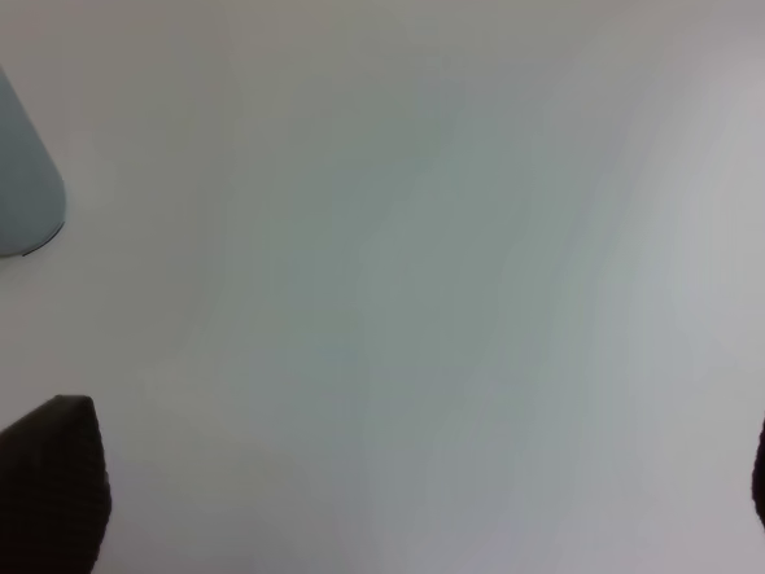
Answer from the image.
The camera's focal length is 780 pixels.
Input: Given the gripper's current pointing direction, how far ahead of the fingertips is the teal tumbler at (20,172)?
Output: roughly 11.6 in
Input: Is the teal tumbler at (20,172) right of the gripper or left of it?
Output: left
